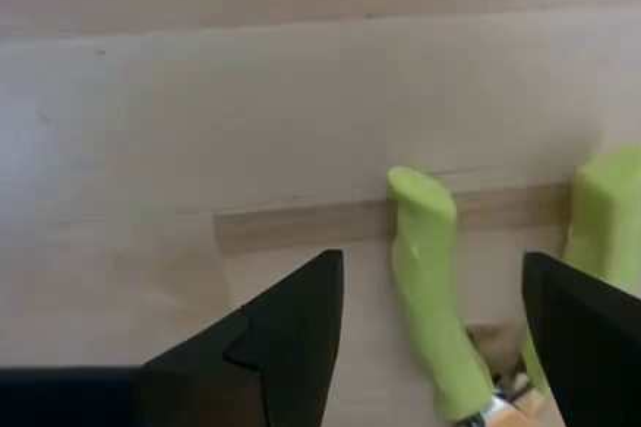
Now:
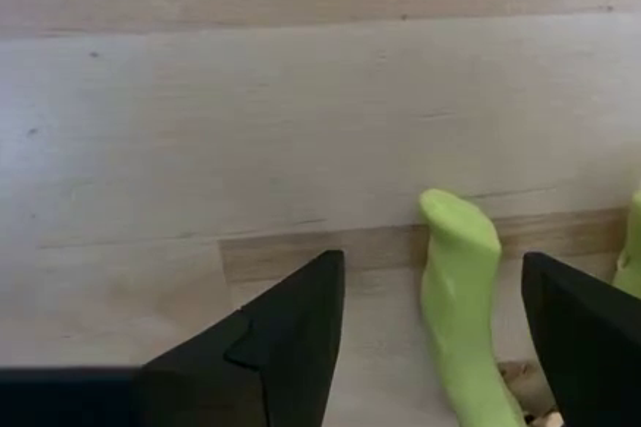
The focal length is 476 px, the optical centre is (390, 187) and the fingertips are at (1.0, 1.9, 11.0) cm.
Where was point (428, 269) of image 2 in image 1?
[397, 240]
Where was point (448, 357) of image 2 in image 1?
[420, 323]
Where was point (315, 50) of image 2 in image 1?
[293, 46]
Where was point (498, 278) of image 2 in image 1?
[460, 248]
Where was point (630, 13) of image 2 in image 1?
[563, 11]
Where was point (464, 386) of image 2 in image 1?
[436, 350]
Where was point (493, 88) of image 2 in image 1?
[450, 77]
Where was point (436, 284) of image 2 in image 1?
[406, 254]
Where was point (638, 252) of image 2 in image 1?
[583, 222]
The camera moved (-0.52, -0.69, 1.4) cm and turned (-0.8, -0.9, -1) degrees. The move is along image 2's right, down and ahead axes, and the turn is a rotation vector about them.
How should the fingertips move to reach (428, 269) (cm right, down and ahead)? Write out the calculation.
Match in image 1: (397, 240)
Lens distortion: small
With the camera's turn undone = (397, 240) rotated by (0.8, 0.9, 1) degrees = (404, 233)
Parallax in y = 233 − 269 = -36 px
Pixels from centre = 233 − 187 = 46 px
Depth = (focal length × move down − pixels from centre × move ahead) / parallax = (476 × (-0.69) − 46 × 1.4) / (-36) = (-328.44 − 64.4) / (-36) = -392.84 / (-36) = 10.9 cm
Right of the camera = (x − centre x) × depth / focal length = (428 − 390) × 10.9 / 476 = 0.9 cm
Down from the camera = (y − centre y) × depth / focal length = (269 − 187) × 10.9 / 476 = 1.9 cm
From the fingertips = (right, down, depth) − fingertips = (0.9, 1.9, 10.9) − (1.0, 1.9, 11.0) = (-0.1, 0.0, -0.1) cm
Is that point where the fingertips would close? yes
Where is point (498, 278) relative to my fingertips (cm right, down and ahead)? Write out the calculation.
Match in image 1: (460, 248)
Lens distortion: small
With the camera's turn undone = (460, 248) rotated by (0.8, 0.9, 1) degrees = (467, 243)
Parallax in y = 243 − 278 = -35 px
Pixels from centre = 243 − 187 = 56 px
Depth = (focal length × move down − pixels from centre × move ahead) / parallax = (476 × (-0.69) − 56 × 1.4) / (-35) = (-328.44 − 78.4) / (-35) = -406.84 / (-35) = 11.6 cm
Right of the camera = (x − centre x) × depth / focal length = (498 − 390) × 11.6 / 476 = 2.6 cm
Down from the camera = (y − centre y) × depth / focal length = (278 − 187) × 11.6 / 476 = 2.2 cm
From the fingertips = (right, down, depth) − fingertips = (2.6, 2.2, 11.6) − (1.0, 1.9, 11.0) = (1.6, 0.3, 0.6) cm
Is that point where the fingertips would close? maybe
